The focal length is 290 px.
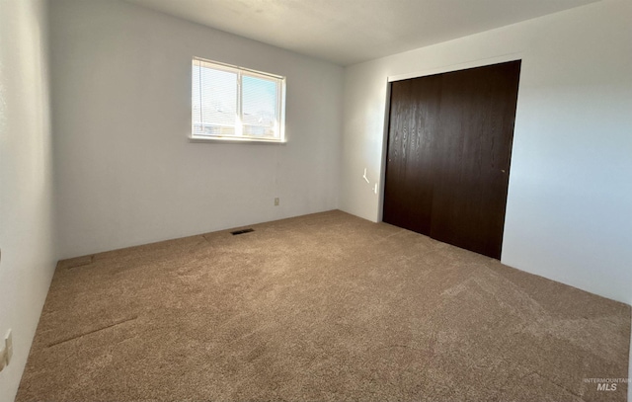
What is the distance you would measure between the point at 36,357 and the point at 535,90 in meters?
4.39

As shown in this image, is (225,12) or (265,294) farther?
(225,12)

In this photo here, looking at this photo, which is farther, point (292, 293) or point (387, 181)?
point (387, 181)

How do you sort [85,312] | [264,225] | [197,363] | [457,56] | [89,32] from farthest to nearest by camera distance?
[264,225] > [457,56] > [89,32] > [85,312] > [197,363]

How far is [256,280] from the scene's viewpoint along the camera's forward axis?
2.63 meters

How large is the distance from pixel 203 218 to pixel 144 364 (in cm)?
233

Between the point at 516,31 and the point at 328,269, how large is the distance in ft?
10.1

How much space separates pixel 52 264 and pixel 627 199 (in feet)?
16.1

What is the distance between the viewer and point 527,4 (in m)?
2.58

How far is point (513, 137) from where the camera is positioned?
308 cm

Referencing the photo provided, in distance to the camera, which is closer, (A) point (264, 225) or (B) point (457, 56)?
(B) point (457, 56)

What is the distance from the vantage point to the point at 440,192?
3.84 metres

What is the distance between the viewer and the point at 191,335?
1.86 m

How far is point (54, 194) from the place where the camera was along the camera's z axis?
8.85 feet

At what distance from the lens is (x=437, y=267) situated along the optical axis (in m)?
3.04

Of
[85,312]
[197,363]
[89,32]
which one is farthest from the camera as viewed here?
[89,32]

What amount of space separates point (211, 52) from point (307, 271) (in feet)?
9.29

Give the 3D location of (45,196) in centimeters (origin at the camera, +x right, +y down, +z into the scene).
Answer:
(-213, -4, 230)

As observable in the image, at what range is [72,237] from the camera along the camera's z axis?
2893mm

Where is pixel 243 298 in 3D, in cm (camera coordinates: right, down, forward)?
(-57, 77, 231)

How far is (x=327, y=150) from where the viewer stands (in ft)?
16.5

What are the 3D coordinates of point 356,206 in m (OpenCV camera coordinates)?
(0.70, 0.10, 5.02)

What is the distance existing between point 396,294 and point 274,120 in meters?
3.04
